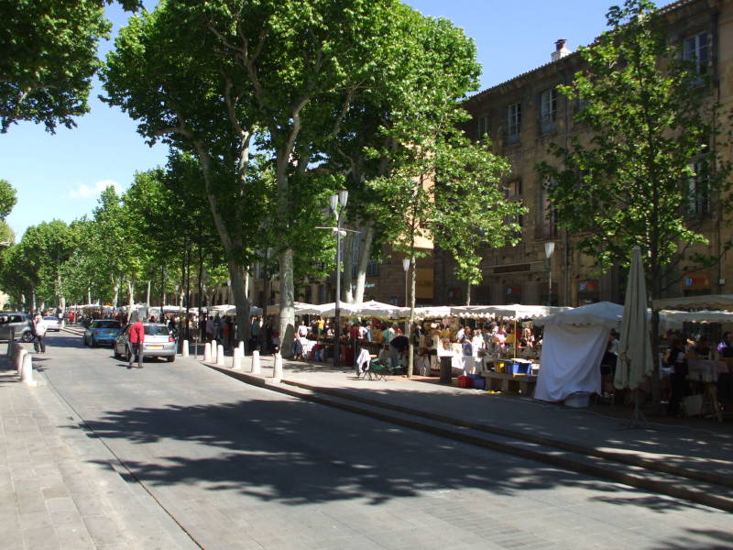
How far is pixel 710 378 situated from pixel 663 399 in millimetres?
2748

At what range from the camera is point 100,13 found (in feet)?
68.0

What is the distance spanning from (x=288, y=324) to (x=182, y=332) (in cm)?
2058

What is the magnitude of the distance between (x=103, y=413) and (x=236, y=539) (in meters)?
8.02

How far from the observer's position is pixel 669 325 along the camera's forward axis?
19922 millimetres

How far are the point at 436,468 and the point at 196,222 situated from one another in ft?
112

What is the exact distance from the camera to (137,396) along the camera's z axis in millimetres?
15242

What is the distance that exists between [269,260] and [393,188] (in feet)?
34.0

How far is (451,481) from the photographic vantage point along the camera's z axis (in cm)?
774

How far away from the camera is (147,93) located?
3000 cm

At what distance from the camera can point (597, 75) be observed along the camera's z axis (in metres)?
17.2

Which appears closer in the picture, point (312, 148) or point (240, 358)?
point (240, 358)

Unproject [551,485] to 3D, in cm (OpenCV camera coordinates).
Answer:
(218, 248, 780)

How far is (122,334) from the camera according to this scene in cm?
2744

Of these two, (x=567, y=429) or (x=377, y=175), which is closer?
(x=567, y=429)

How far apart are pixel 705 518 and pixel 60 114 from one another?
858 inches

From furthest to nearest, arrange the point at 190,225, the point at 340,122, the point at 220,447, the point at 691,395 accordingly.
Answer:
1. the point at 190,225
2. the point at 340,122
3. the point at 691,395
4. the point at 220,447

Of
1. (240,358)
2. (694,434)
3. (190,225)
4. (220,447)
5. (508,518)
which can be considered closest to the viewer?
(508,518)

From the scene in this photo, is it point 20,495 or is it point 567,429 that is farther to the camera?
point 567,429

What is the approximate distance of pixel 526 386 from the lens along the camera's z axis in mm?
16656

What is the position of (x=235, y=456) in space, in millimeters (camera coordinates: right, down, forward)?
(-1723, 2401, 8734)

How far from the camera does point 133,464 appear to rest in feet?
27.3

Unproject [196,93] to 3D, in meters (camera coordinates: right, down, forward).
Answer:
(-7.96, -8.52, 31.00)
